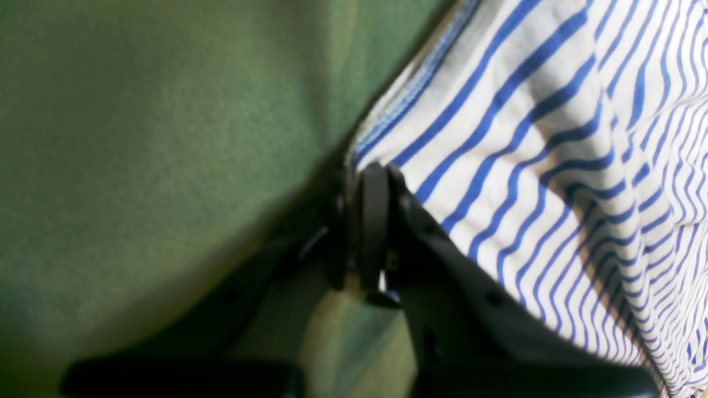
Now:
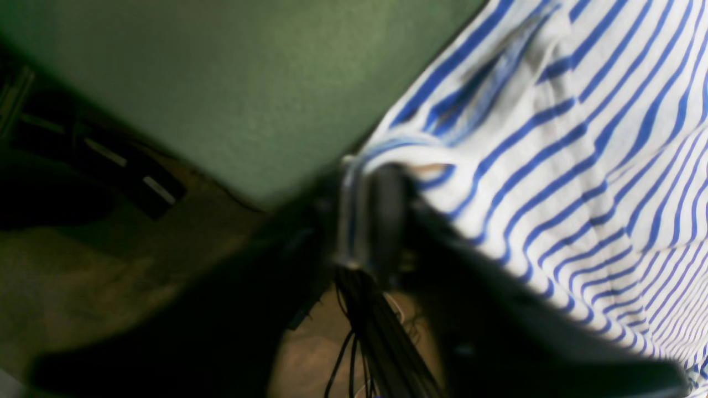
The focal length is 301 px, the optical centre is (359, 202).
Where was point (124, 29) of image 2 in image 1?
out of view
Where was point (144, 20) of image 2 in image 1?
out of view
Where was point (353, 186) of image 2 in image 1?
moved
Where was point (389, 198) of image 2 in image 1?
moved
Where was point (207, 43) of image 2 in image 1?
out of view
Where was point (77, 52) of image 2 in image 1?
out of view
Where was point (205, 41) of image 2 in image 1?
out of view
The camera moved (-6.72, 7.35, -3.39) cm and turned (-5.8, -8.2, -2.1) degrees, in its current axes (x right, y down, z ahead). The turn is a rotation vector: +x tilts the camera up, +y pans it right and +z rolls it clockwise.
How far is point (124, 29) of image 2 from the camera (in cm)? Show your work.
In image 1: out of view, so can't triangulate
Depth ~ 10.9 cm
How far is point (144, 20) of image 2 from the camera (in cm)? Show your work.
In image 1: out of view, so can't triangulate
Depth ~ 11.0 cm
